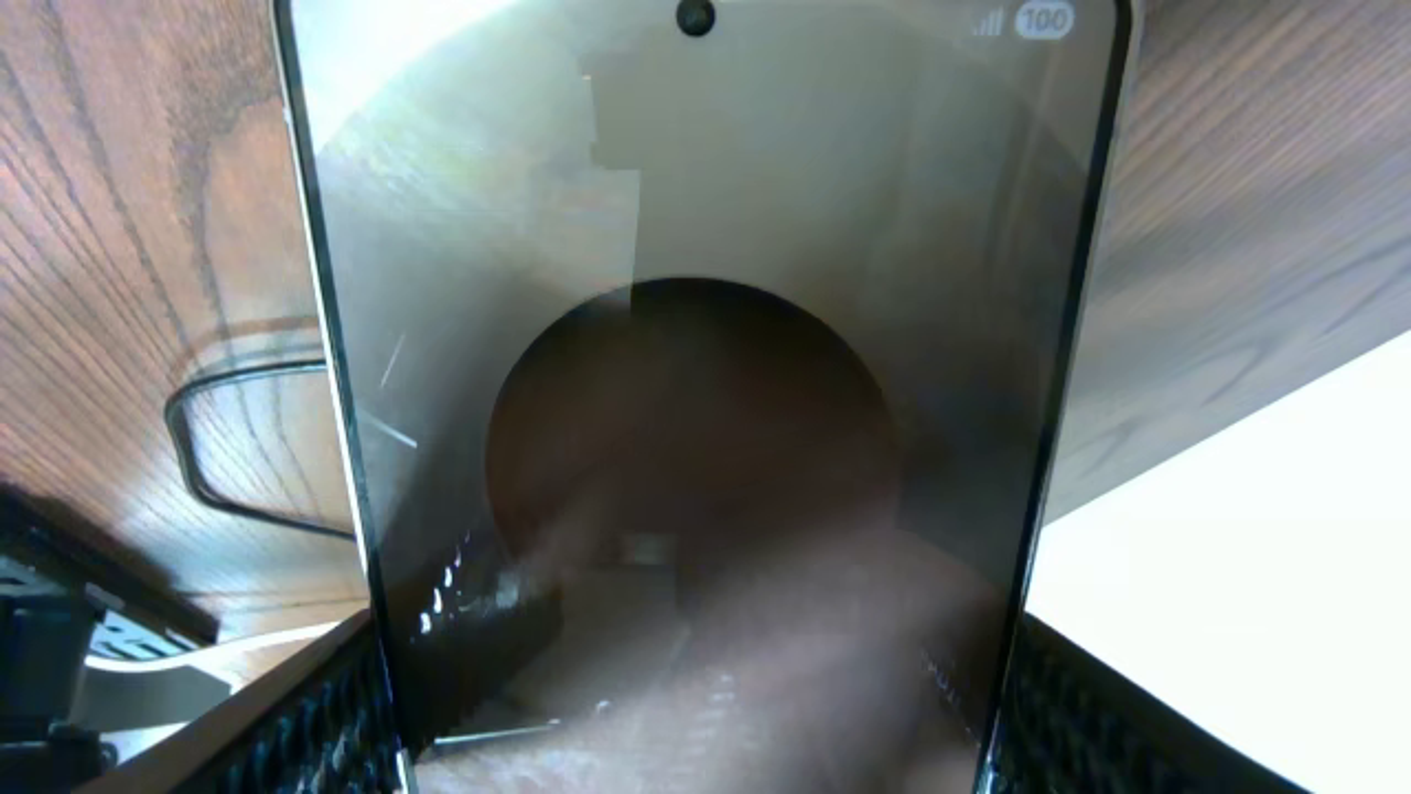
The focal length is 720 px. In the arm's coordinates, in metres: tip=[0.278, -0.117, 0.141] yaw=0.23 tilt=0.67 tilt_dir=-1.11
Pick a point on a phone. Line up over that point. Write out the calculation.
Phone: pixel (702, 221)
Spot straight below the gripper: (704, 651)
Error right in the image ≈ 0.006 m
Error up in the image ≈ 0.044 m
Image right, in the arm's axes = (cos(yaw), sin(yaw)) = (cos(0.23), sin(0.23)) = (0.974, 0.228)
Image up, in the arm's axes = (-sin(yaw), cos(yaw)) = (-0.228, 0.974)
Move = error right × image right + error up × image up = 0.006 × (0.974, 0.228) + 0.044 × (-0.228, 0.974) = (-0.004, 0.044) m
Target = tip + move = (0.278, -0.117) + (-0.004, 0.044) = (0.274, -0.073) m
Length of the move = √((-0.004)² + 0.044²) = 0.044 m
Lined up already (within 0.02 m)? 0.044 ≥ 0.02, so no
